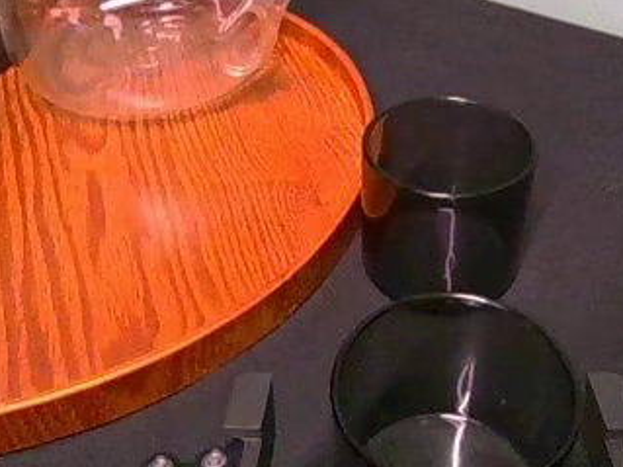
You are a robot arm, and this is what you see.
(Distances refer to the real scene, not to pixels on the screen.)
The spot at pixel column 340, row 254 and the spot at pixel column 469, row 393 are 89 millimeters apart.
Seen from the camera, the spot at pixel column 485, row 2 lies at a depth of 497 millimeters.
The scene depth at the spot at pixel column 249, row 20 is 361 millimeters.
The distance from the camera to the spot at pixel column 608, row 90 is 408 millimeters.
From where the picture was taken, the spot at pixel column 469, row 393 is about 250 millimeters away.
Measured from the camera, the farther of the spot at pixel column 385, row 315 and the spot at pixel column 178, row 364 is the spot at pixel column 178, row 364.
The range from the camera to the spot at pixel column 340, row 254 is 318 millimeters.
